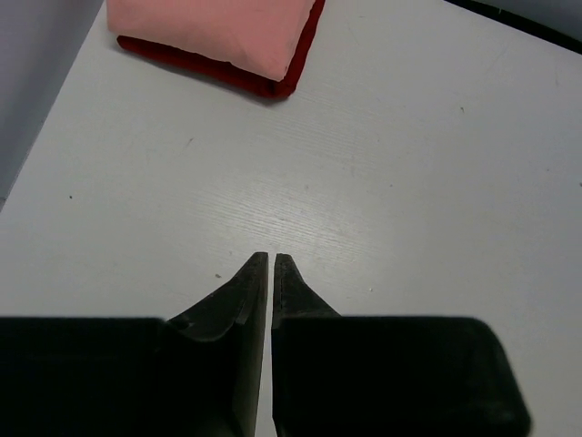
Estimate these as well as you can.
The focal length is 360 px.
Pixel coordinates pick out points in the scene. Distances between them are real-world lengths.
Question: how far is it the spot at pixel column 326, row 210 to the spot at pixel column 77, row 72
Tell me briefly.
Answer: About 35.0 cm apart.

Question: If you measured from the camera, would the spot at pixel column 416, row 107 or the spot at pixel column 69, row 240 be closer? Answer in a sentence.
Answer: The nearer one is the spot at pixel column 69, row 240.

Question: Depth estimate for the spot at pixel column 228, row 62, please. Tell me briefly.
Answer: About 42.6 cm.

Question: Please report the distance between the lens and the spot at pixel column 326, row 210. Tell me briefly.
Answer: Around 44.7 cm.

